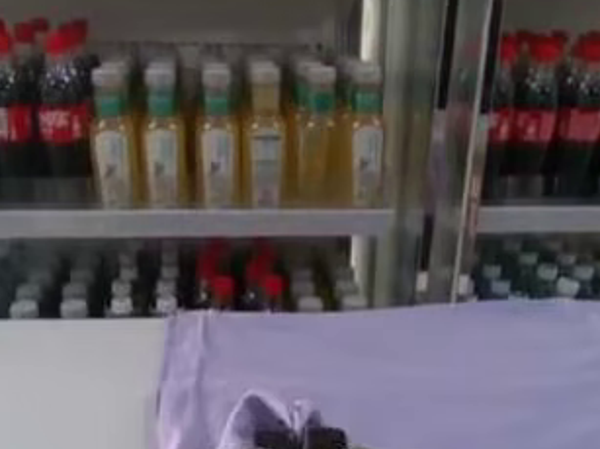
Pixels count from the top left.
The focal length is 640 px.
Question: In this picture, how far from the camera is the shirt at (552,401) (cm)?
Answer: In this image, the depth of the shirt at (552,401) is roughly 35.0 cm.

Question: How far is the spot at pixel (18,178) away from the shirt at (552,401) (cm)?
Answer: distance from the spot at pixel (18,178) to the shirt at (552,401) is roughly 78.1 cm

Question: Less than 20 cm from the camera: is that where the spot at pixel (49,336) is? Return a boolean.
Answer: false

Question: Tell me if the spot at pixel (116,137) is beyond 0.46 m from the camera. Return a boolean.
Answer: true

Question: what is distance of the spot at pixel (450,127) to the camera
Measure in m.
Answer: The spot at pixel (450,127) has a depth from the camera of 0.848 m.

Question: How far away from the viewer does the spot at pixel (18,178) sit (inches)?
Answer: From the viewpoint of this photo, the spot at pixel (18,178) is 35.2 in away.

